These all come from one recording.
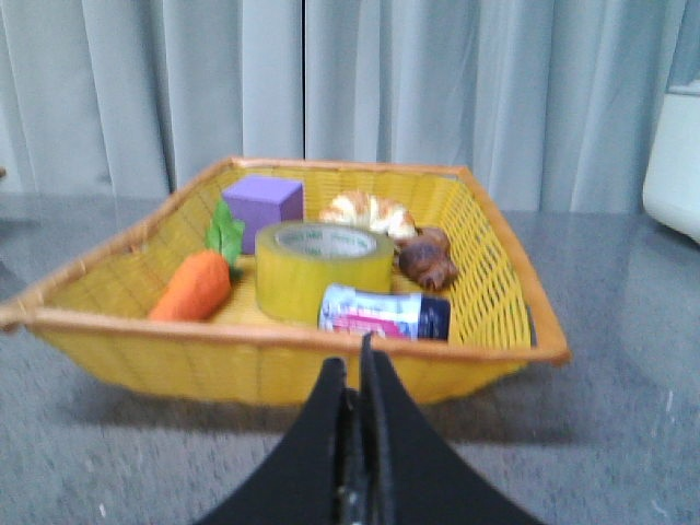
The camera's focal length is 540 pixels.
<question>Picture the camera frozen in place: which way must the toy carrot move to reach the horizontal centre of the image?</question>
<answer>right</answer>
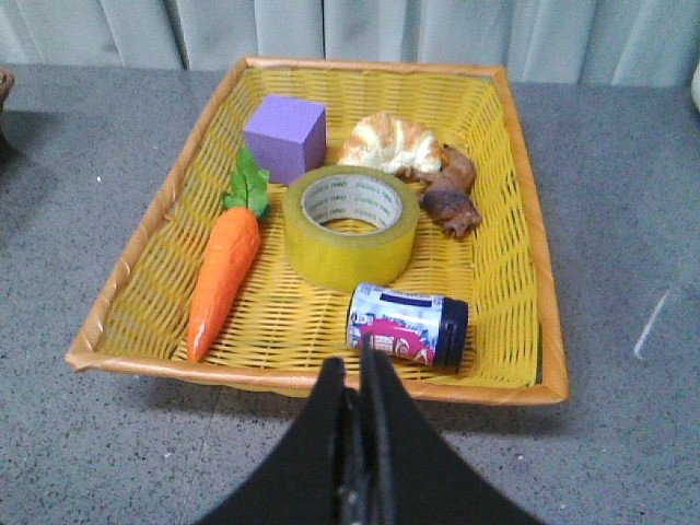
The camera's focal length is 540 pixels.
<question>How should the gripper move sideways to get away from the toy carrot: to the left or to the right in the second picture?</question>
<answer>right</answer>
